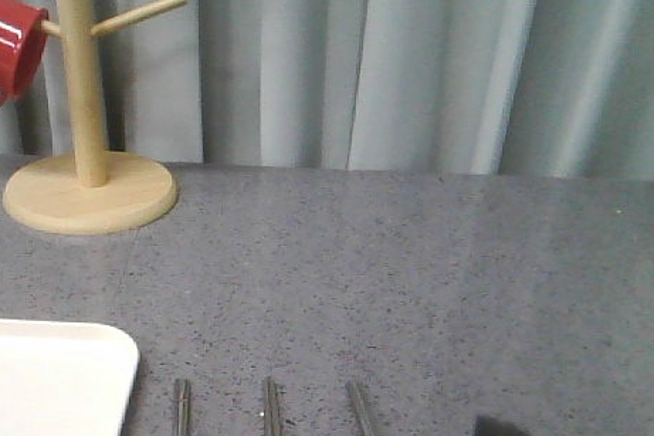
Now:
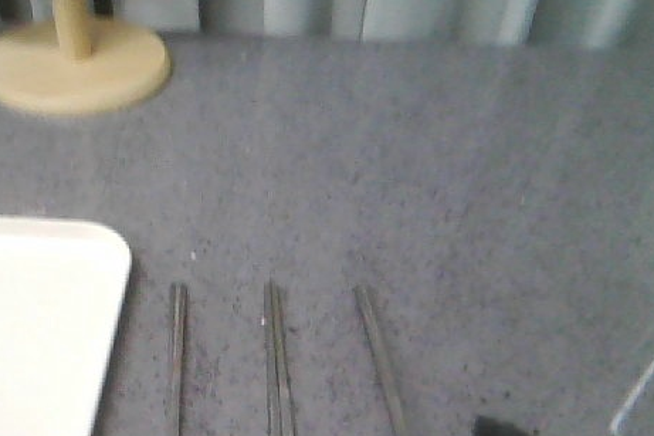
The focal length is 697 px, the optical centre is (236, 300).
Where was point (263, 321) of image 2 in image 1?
[261, 413]
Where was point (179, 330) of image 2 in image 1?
[183, 421]
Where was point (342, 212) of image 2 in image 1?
[334, 317]
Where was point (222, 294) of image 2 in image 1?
[223, 389]
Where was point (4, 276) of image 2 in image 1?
[20, 373]
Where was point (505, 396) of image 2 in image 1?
out of view
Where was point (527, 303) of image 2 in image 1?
[508, 398]
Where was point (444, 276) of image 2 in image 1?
[430, 373]
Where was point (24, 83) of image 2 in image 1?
[44, 206]
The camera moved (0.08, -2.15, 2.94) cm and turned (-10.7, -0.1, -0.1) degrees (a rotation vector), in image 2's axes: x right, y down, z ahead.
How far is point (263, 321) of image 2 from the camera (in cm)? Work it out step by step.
In image 1: (261, 413)
Lens distortion: small
Corrected for the turn = (261, 413) rotated by (10.7, 0.1, 0.1) degrees = (262, 282)
Shift in y = 282 - 321 = -39 px
Pixels from centre = 282 - 300 = -18 px
Depth = (focal length · move down - pixels from centre · move ahead) / shift = (697 · (-2.15) - (-18) · 2.94) / (-39) = (-1498.55 - (-52.92)) / (-39) = -1445.63 / (-39) = 37.1 cm
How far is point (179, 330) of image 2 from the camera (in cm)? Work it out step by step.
In image 1: (183, 421)
Lens distortion: small
Corrected for the turn = (183, 421) rotated by (10.7, 0.1, 0.1) degrees = (185, 290)
Shift in y = 290 - 330 = -40 px
Pixels from centre = 290 - 300 = -10 px
Depth = (focal length · move down - pixels from centre · move ahead) / shift = (697 · (-2.15) - (-10) · 2.94) / (-40) = (-1498.55 - (-29.4)) / (-40) = -1469.15 / (-40) = 36.7 cm
